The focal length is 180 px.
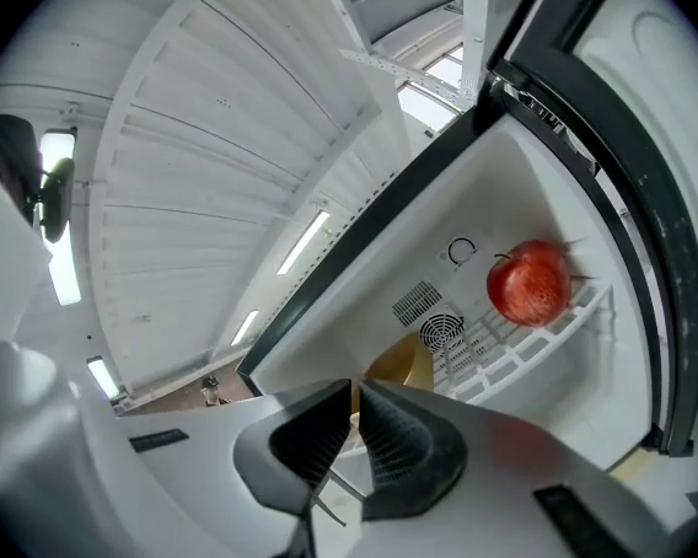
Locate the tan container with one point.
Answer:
(403,363)

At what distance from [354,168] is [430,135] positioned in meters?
2.036

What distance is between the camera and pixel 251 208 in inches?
73.77

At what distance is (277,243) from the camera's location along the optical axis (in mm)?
2410

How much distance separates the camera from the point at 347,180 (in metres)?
2.622

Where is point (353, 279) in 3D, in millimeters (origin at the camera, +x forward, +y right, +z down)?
(147, 3, 0)

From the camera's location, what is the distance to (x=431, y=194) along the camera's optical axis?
4.58 inches

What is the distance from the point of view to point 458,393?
0.146 meters

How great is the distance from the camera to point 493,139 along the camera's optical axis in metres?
0.094

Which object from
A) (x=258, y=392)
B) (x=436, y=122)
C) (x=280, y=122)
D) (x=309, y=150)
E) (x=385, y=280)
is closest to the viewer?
(x=258, y=392)

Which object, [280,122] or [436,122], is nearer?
[280,122]

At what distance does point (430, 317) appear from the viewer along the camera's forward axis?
305 mm

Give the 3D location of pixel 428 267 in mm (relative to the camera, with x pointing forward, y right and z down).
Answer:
(304, 136, -21)

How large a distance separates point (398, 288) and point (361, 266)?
20.6cm

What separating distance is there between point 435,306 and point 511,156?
0.819 ft

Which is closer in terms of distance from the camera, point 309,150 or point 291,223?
point 309,150

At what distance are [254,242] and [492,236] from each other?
8.523 ft

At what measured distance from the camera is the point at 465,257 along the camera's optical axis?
27.7 cm
